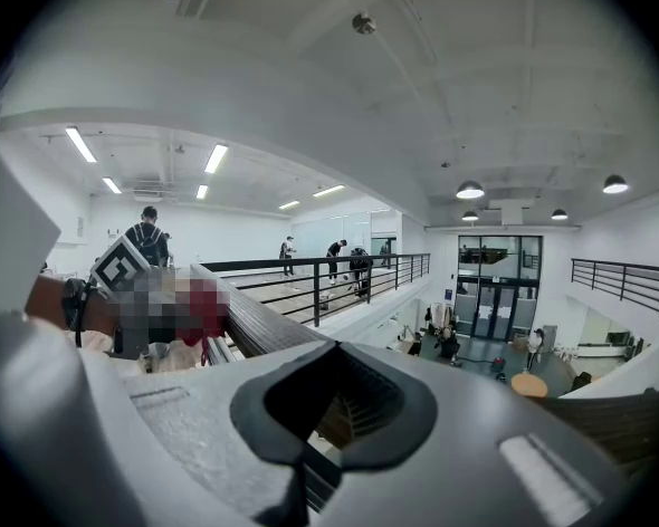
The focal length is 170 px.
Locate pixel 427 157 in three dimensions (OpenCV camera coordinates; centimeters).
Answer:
(243.8, -267.2, 343.1)

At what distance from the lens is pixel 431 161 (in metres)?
3.511

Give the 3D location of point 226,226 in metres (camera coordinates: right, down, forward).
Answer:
(-4.044, -1.444, 5.969)

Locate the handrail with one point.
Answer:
[255,327]

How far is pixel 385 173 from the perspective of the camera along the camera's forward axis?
292.2 cm

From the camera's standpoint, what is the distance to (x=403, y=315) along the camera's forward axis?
5.745 m

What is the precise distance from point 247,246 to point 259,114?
612.9 centimetres

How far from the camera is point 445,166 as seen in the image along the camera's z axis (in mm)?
2675

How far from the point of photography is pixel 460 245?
5741mm

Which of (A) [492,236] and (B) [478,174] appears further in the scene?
(A) [492,236]

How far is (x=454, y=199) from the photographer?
5211 mm

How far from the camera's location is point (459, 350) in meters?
4.813

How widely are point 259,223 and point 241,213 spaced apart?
2.834 ft

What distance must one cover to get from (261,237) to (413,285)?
6182 millimetres

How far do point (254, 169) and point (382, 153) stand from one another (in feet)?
12.543

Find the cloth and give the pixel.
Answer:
(207, 306)

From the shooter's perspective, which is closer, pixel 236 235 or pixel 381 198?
pixel 381 198

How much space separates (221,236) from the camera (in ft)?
19.337

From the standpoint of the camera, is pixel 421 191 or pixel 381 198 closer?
pixel 381 198
